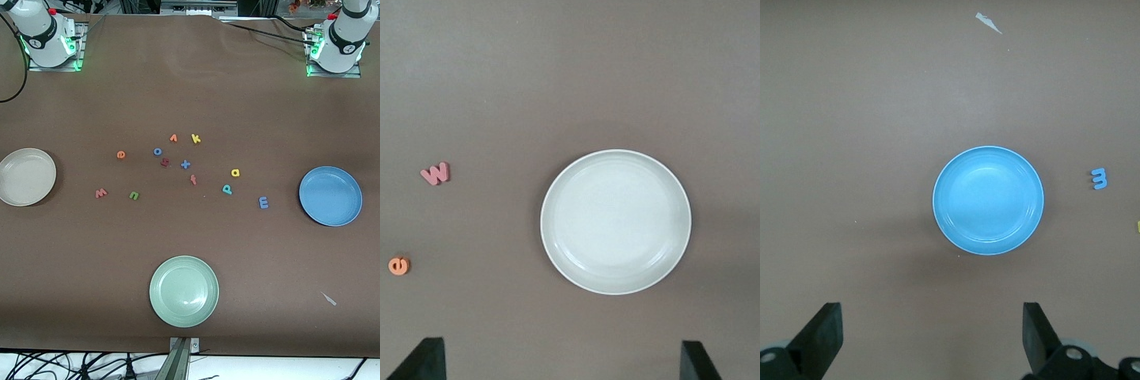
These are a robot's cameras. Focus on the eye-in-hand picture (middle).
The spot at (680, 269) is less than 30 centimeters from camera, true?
nope
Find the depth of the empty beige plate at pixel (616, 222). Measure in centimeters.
54.3
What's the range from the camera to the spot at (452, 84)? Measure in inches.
20.7
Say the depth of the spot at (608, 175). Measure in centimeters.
53.1
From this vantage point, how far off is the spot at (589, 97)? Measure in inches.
20.5
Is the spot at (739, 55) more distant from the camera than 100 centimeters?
nope
